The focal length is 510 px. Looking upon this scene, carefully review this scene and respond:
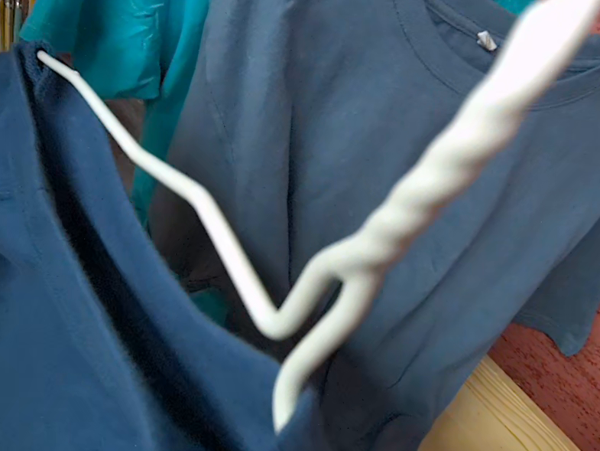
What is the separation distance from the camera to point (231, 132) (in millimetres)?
381

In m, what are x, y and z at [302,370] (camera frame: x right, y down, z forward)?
(0.001, 0.025, 0.093)

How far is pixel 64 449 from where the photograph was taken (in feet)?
0.610

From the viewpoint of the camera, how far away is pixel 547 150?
0.412m

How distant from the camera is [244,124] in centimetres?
37.2

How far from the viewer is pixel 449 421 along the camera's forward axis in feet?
1.930

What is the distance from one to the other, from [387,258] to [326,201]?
1.078ft

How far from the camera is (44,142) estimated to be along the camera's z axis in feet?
0.697

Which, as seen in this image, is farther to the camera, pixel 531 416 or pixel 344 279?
pixel 531 416

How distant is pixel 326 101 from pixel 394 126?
5.4 centimetres

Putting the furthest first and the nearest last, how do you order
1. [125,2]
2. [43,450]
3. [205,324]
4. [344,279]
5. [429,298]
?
[429,298], [125,2], [43,450], [205,324], [344,279]

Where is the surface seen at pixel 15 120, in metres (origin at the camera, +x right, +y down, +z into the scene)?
(-0.106, -0.036, 0.210)

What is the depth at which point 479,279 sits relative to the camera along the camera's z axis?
0.469 metres

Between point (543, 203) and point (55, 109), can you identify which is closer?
point (55, 109)

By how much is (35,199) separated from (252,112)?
22.0 cm

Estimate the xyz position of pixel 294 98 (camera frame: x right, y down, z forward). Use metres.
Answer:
(-0.001, -0.083, 0.375)

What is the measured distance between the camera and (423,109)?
38.4 cm

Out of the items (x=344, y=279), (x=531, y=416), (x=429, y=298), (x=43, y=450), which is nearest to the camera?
(x=344, y=279)

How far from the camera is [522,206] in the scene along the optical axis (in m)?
0.438

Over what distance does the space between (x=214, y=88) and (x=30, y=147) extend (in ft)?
0.606

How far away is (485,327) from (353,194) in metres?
0.192

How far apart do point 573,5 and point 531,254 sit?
1.390 feet

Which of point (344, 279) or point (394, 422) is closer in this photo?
point (344, 279)
